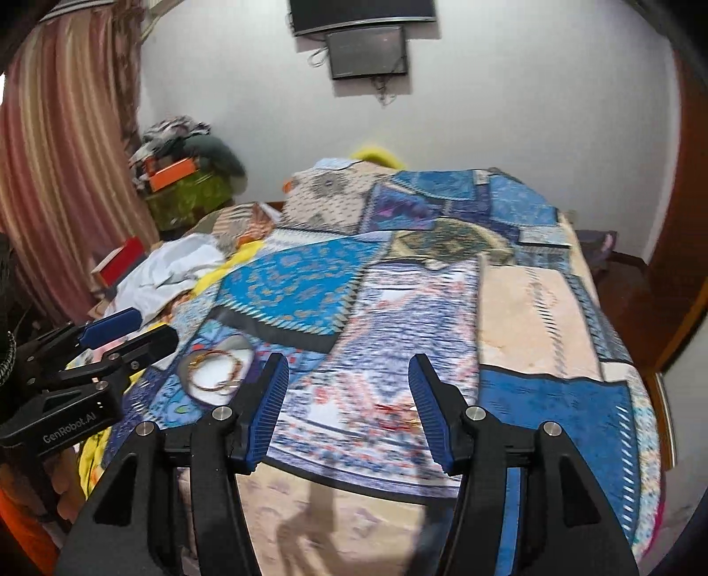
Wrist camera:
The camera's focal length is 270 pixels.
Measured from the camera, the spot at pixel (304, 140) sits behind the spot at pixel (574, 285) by 110.2 centimeters.
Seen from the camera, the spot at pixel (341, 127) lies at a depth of 131.6 centimeters.
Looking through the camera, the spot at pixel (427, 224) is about 52.8 centimeters away.
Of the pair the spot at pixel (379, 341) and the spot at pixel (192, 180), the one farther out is the spot at pixel (192, 180).
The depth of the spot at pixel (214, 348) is 29.1 centimeters.
